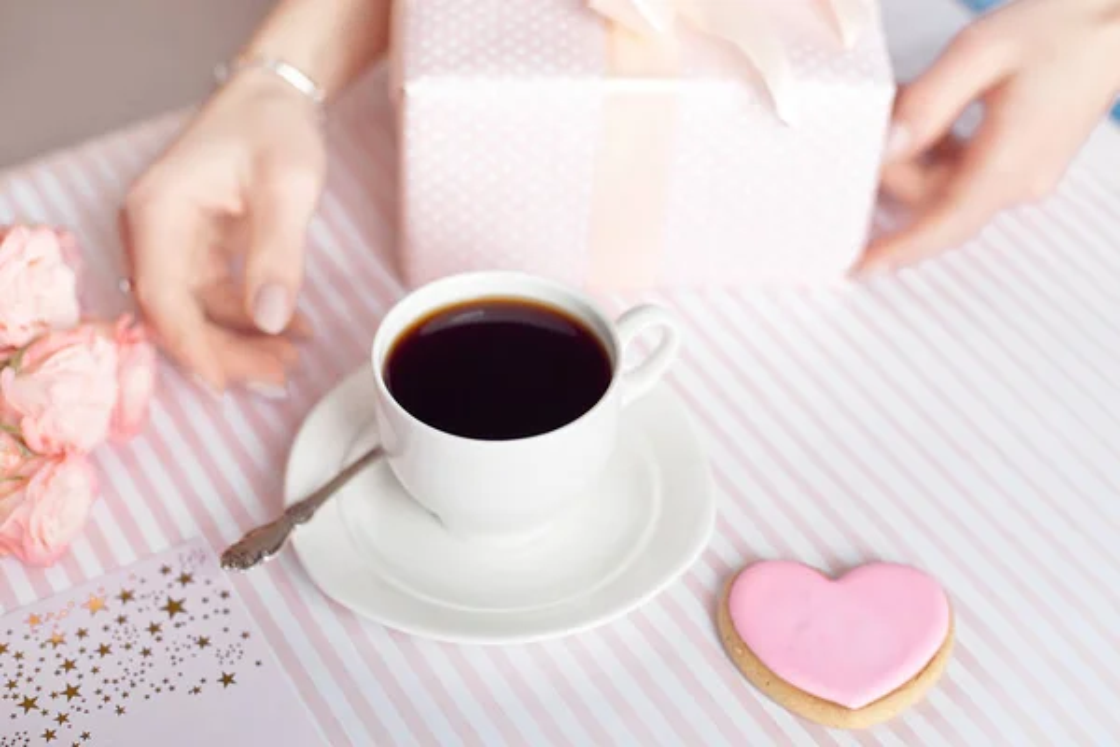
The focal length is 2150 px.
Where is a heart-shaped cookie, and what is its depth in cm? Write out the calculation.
Location: (837, 637)
Endpoints: (719, 624), (949, 650)
Span in the image = √((949 − 719)² + (650 − 624)²) = 231 px
Actual span ≈ 8.0 cm
Distance from the camera = focal length × actual span ÷ span in the image = 2150 × 8.0 ÷ 231 = 74.5 cm
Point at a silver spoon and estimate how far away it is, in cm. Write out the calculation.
Location: (290, 520)
Endpoints: (226, 568), (381, 449)
Span in the image = √((381 − 226)² + (568 − 449)²) = 195 px
Actual span ≈ 6.9 cm
Distance from the camera = focal length × actual span ÷ span in the image = 2150 × 6.9 ÷ 195 = 76.1 cm
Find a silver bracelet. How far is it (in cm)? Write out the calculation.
Location: (279, 71)
Endpoints: (219, 66), (325, 94)
Span in the image = √((325 − 219)² + (94 − 66)²) = 110 px
Actual span ≈ 4.6 cm
Distance from the camera = focal length × actual span ÷ span in the image = 2150 × 4.6 ÷ 110 = 89.9 cm
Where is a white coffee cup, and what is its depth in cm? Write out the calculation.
Location: (514, 464)
Endpoints: (413, 497), (659, 307)
Span in the image = √((659 − 413)² + (497 − 307)²) = 311 px
Actual span ≈ 10.7 cm
Distance from the camera = focal length × actual span ÷ span in the image = 2150 × 10.7 ÷ 311 = 74.0 cm
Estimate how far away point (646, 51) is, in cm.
81.7
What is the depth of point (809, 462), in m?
0.811
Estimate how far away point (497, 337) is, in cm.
77.5
